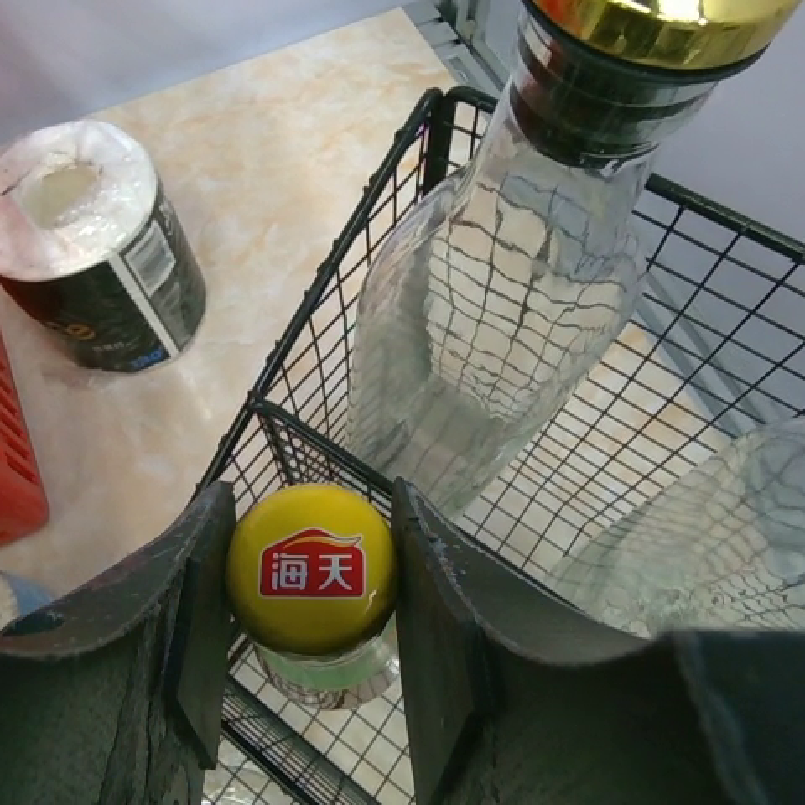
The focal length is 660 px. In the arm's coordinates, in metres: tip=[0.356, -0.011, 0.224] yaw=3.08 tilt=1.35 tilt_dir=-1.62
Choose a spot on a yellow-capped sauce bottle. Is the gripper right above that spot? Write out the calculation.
Yellow-capped sauce bottle: pixel (311, 557)
Where the gripper would land: (358, 632)
Offset right in the picture ~ 0.001 m
Offset up in the picture ~ -0.020 m, after correcting for the viewing angle (in raw pixels, the point is above the landing spot)
Picture right, in the arm's axes = (cos(yaw), sin(yaw)) = (cos(3.08), sin(3.08)) = (-0.998, 0.062)
Picture up, in the arm's axes = (-sin(yaw), cos(yaw)) = (-0.062, -0.998)
Move = offset right * picture right + offset up * picture up = 0.001 * (-0.998, 0.062) + (-0.020) * (-0.062, -0.998) = (0.000, 0.020) m
Target = tip + move = (0.356, -0.011) + (0.000, 0.020) = (0.356, 0.009) m
Length of the move = sqrt(0.000**2 + 0.020**2) = 0.02000 m
Lined up (within 0.02 m)? 0.02000 >= 0.02, so no
